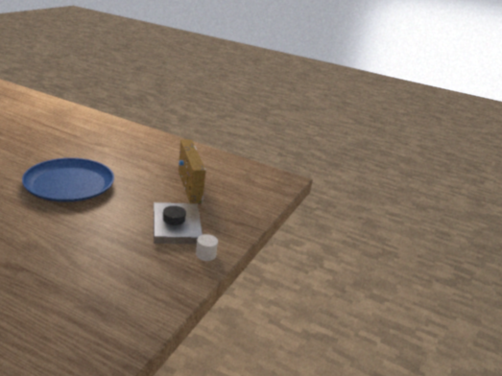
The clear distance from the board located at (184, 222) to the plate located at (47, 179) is 80mm.
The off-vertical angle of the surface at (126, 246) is 90 degrees.
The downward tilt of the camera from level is 28 degrees.
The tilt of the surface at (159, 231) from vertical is 88 degrees.
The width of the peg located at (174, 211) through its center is 34mm.
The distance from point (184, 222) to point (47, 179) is 251mm.
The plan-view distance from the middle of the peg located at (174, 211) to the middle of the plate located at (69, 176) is 200mm.
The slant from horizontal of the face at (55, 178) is 0 degrees.
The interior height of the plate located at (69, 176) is 12mm.
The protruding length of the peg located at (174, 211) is 13mm.
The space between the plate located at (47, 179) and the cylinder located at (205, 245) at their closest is 190mm.
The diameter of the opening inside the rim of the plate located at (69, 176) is 136mm.
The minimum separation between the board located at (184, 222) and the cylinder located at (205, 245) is 10mm.
